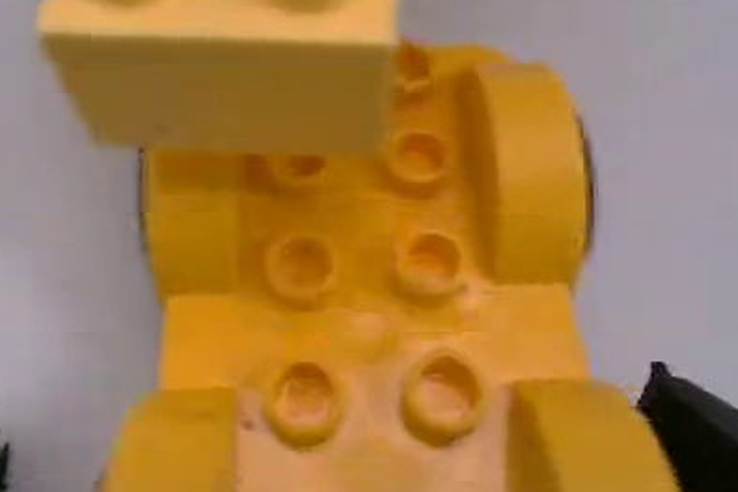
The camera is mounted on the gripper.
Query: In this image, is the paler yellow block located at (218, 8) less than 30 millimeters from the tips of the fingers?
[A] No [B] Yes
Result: A
